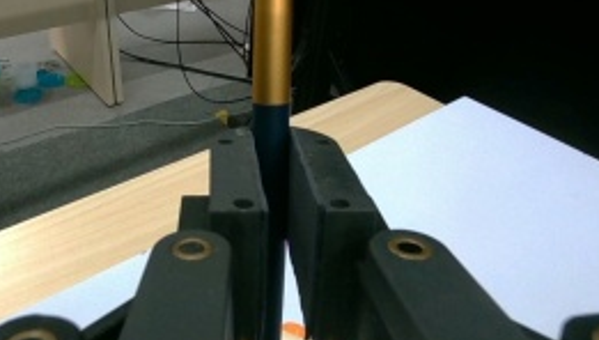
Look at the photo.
Straight-line distance, the spot at column 395, row 132 to the spot at column 102, row 67, in m?
=> 1.41
What's the distance from my viewpoint to the spot at column 372, row 70, in m?
=> 1.35
depth from camera for the spot at column 81, row 102
In m, please.
=> 1.70
From the camera, how far is the spot at column 207, row 120, in m?
=> 1.70
Verify: the spot at column 395, row 132 has smaller depth from the camera than the spot at column 310, row 31. Write 1 for yes and 0 for no.
=> 1
Which lies at the greater depth: the spot at column 207, row 26 or the spot at column 102, row 67?
=> spot at column 207, row 26
